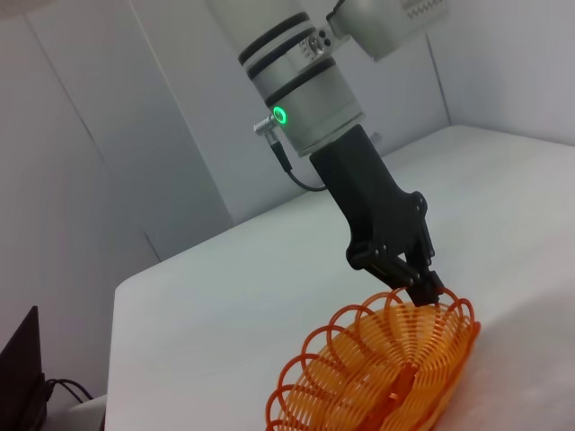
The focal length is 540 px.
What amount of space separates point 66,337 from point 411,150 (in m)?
0.87

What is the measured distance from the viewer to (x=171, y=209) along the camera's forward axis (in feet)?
3.94

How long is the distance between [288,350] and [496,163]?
0.37 m

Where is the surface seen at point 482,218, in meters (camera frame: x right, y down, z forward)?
(0.198, 0.002, 0.576)

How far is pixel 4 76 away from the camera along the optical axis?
3.448ft

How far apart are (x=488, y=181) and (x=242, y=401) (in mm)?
388

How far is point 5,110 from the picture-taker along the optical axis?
1.07 meters

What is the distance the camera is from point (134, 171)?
1.16 m

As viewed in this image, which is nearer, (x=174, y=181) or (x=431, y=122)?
(x=431, y=122)

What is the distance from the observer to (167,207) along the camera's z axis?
3.932 feet

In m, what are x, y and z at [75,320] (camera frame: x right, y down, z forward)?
(-0.488, 0.231, 1.226)

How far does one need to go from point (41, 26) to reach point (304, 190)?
0.61 m

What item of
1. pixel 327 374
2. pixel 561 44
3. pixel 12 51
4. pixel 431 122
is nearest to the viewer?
pixel 327 374

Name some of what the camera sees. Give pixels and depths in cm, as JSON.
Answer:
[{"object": "basket", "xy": [377, 382], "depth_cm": 40.5}]

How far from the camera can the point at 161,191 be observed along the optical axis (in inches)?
46.61

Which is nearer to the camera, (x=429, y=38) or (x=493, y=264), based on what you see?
(x=493, y=264)

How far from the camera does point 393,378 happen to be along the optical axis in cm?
40.2

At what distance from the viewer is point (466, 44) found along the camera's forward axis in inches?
30.41
